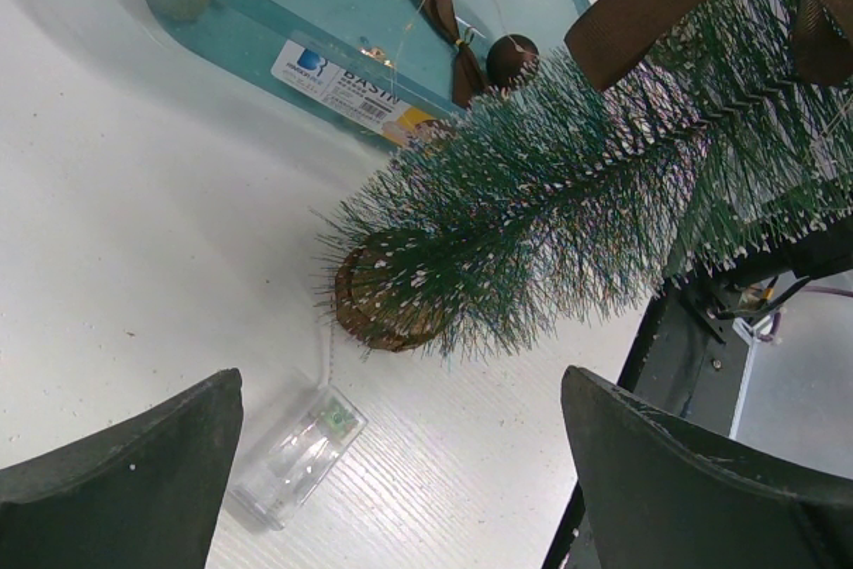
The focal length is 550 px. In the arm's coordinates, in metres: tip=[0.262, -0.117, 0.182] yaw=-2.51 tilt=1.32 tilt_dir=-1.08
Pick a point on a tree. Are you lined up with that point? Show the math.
Tree: at (541, 211)
Where the gripper would land if it went straight down: (249, 462)
Error right in the image ≈ 0.078 m
Error up in the image ≈ 0.091 m
Image right, in the arm's axes = (cos(yaw), sin(yaw)) = (cos(-2.51), sin(-2.51)) = (-0.807, -0.590)
Image up, in the arm's axes = (-sin(yaw), cos(yaw)) = (0.590, -0.807)
Move = error right × image right + error up × image up = 0.078 × (-0.807, -0.590) + 0.091 × (0.590, -0.807) = (-0.009, -0.119) m
Target = tip + move = (0.262, -0.117) + (-0.009, -0.119) = (0.253, -0.236) m
Length of the move = √((-0.009)² + (-0.119)²) = 0.119 m
Lined up (within 0.02 m)? 0.119 ≥ 0.02, so no
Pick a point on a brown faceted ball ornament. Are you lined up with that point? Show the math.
Brown faceted ball ornament: at (513, 54)
Where the gripper would land if it went straight down: (249, 462)
Error right in the image ≈ 0.181 m
Error up in the image ≈ 0.354 m
Image right, in the arm's axes = (cos(yaw), sin(yaw)) = (cos(-2.51), sin(-2.51)) = (-0.807, -0.590)
Image up, in the arm's axes = (-sin(yaw), cos(yaw)) = (0.590, -0.807)
Move = error right × image right + error up × image up = 0.181 × (-0.807, -0.590) + 0.354 × (0.590, -0.807) = (0.063, -0.392) m
Target = tip + move = (0.262, -0.117) + (0.063, -0.392) = (0.325, -0.509) m
Length of the move = √(0.063² + (-0.392)²) = 0.397 m
Lined up (within 0.02 m)? 0.397 ≥ 0.02, so no
